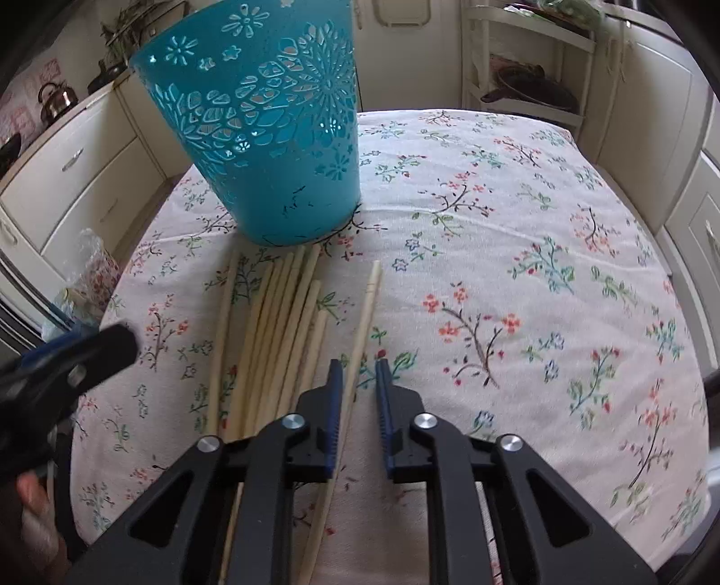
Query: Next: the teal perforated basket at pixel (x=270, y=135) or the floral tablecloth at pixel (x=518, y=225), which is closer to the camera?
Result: Between the teal perforated basket at pixel (x=270, y=135) and the floral tablecloth at pixel (x=518, y=225), the one closer to the camera is the teal perforated basket.
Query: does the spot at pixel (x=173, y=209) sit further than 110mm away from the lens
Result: yes
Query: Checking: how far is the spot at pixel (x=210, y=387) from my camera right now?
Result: The range from the camera to the spot at pixel (x=210, y=387) is 133mm.
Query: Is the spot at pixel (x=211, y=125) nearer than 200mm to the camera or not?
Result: yes
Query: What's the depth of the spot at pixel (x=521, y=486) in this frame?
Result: The scene depth at the spot at pixel (x=521, y=486) is 49mm.
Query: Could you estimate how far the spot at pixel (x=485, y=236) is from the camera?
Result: Looking through the camera, the spot at pixel (x=485, y=236) is about 164mm away.
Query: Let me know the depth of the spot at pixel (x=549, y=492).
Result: The spot at pixel (x=549, y=492) lies at roughly 46mm from the camera.
